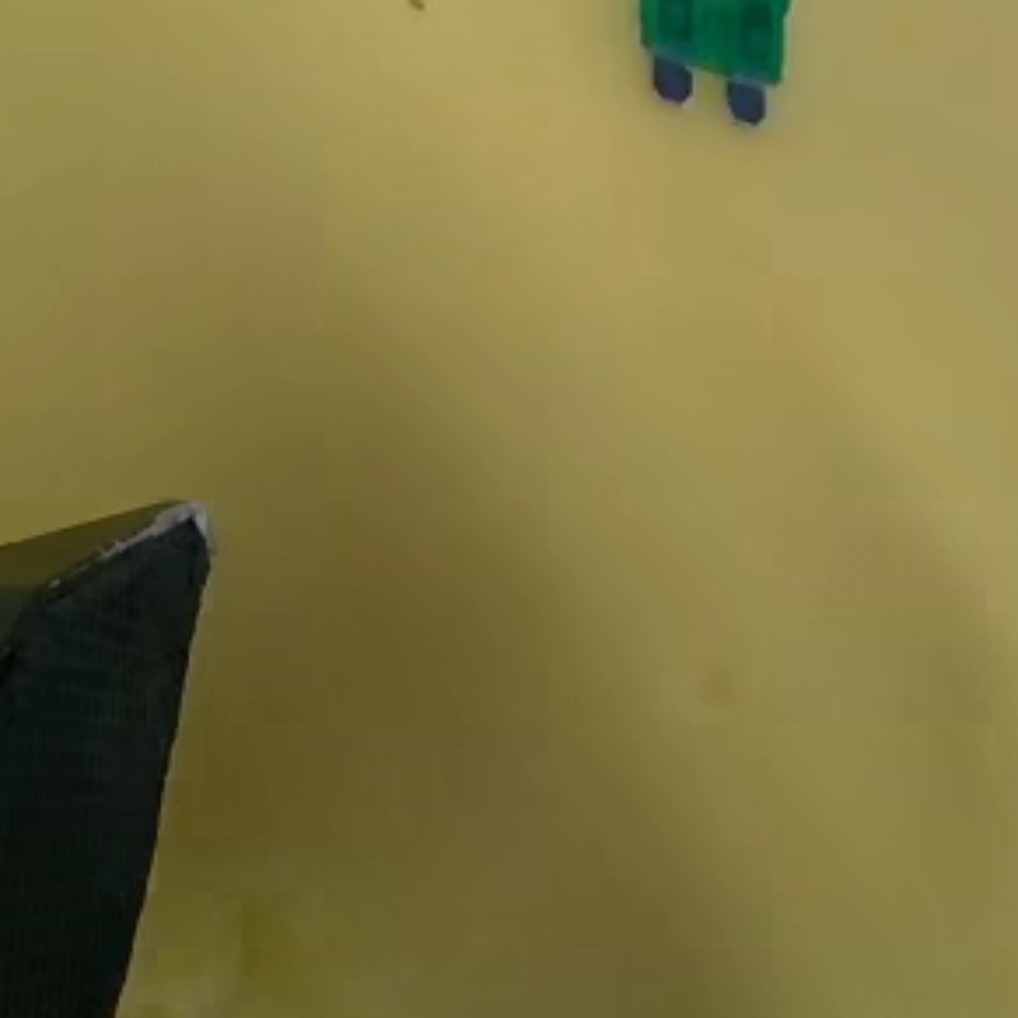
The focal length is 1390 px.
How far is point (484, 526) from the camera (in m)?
0.127
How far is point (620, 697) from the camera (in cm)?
12.6
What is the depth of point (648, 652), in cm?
12.9
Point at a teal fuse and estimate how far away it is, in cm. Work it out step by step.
Position in the image: (715, 15)
Edges: (641, 11), (782, 51)
Apparent size = √((782 - 641)² + (51 - 11)²) = 147 px
True size ≈ 1.7 cm
Distance = focal length × true size / apparent size = 1390 × 1.7 / 147 = 16.1 cm
